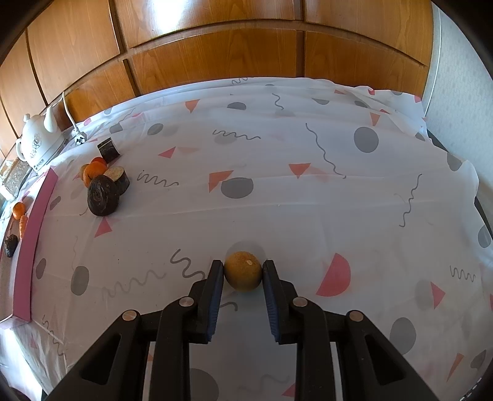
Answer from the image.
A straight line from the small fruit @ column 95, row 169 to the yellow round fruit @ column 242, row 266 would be 21.7 cm long.
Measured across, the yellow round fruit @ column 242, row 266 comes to 2.3 cm.
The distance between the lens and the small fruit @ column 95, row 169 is 18.1 cm.
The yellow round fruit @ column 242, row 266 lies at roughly 11.1 cm from the camera.
